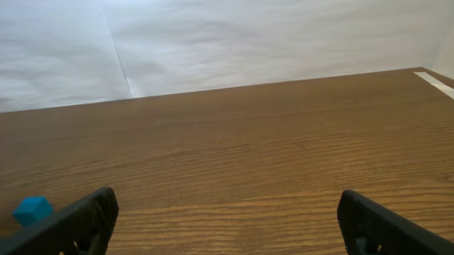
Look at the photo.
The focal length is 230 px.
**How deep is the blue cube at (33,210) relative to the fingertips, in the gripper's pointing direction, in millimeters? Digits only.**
136

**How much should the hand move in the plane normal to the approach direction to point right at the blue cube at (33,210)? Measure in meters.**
left by 0.253 / down by 0.160

